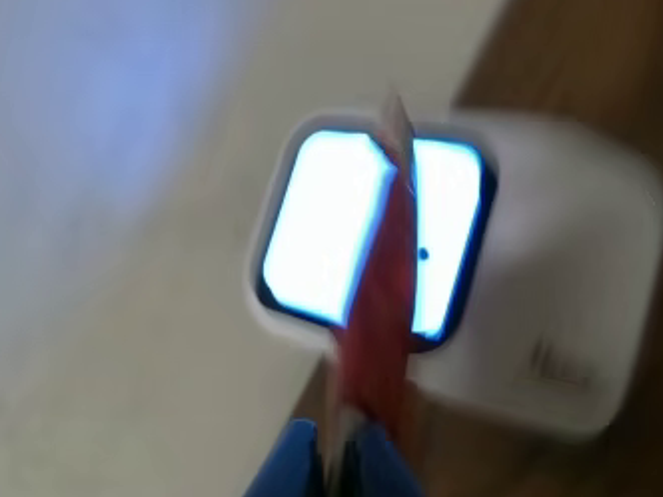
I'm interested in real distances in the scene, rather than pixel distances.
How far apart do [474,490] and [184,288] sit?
0.148m

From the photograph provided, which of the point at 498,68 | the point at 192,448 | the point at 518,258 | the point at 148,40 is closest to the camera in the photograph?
the point at 518,258

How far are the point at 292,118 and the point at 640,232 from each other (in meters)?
0.151

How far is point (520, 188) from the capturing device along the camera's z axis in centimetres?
19.2

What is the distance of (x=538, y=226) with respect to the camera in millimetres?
187

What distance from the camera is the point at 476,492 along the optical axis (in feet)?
0.822

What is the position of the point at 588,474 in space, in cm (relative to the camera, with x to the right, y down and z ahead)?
(8.5, 7.5, 21.7)

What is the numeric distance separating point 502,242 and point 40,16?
176 millimetres

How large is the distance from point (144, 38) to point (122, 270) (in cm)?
9.7

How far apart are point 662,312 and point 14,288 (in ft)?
0.785

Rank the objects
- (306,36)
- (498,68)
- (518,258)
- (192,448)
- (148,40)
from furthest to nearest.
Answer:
(192,448) → (498,68) → (306,36) → (148,40) → (518,258)

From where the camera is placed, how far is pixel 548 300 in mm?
187

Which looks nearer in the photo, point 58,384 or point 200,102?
point 200,102

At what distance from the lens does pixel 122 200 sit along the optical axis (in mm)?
264

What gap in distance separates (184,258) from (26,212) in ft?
0.222

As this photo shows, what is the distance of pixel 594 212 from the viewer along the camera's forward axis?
0.189m

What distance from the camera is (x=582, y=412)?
194 millimetres

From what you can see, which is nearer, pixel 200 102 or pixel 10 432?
pixel 200 102

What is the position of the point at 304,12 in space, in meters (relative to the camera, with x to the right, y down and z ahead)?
(-0.011, -0.099, 0.268)

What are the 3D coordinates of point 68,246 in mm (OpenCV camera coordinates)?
(-106, -1, 262)

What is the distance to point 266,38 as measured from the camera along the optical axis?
0.870 feet

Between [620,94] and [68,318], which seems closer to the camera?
[620,94]

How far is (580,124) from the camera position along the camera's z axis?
26.0 centimetres
